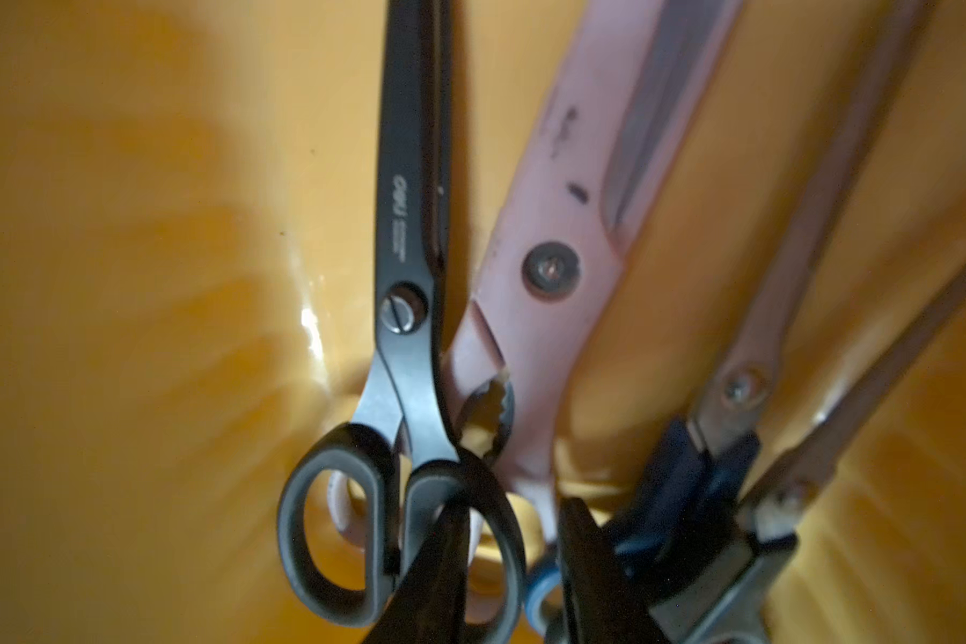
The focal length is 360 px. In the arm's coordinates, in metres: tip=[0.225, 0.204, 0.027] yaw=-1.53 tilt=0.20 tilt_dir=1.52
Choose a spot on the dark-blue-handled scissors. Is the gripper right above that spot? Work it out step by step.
Dark-blue-handled scissors: pixel (402, 396)
Where the gripper would land: (511, 524)
Error right in the image ≈ -0.025 m
Error up in the image ≈ 0.036 m
Image right, in the arm's axes = (cos(yaw), sin(yaw)) = (cos(-1.53), sin(-1.53)) = (0.041, -0.999)
Image up, in the arm's axes = (-sin(yaw), cos(yaw)) = (0.999, 0.041)
Move = error right × image right + error up × image up = -0.025 × (0.041, -0.999) + 0.036 × (0.999, 0.041) = (0.035, 0.026) m
Target = tip + move = (0.225, 0.204) + (0.035, 0.026) = (0.260, 0.230) m
Distance to move = √(0.035² + 0.026²) = 0.044 m
Lined up (within 0.02 m)? 0.044 ≥ 0.02, so no
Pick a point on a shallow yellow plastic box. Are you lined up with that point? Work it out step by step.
Shallow yellow plastic box: pixel (188, 117)
Where the gripper would land: (511, 524)
Error right in the image ≈ -0.060 m
Error up in the image ≈ 0.089 m
Image right, in the arm's axes = (cos(yaw), sin(yaw)) = (cos(-1.53), sin(-1.53)) = (0.041, -0.999)
Image up, in the arm's axes = (-sin(yaw), cos(yaw)) = (0.999, 0.041)
Move = error right × image right + error up × image up = -0.060 × (0.041, -0.999) + 0.089 × (0.999, 0.041) = (0.086, 0.064) m
Target = tip + move = (0.225, 0.204) + (0.086, 0.064) = (0.311, 0.268) m
Distance to move = √(0.086² + 0.064²) = 0.107 m
Lined up (within 0.02 m)? 0.107 ≥ 0.02, so no
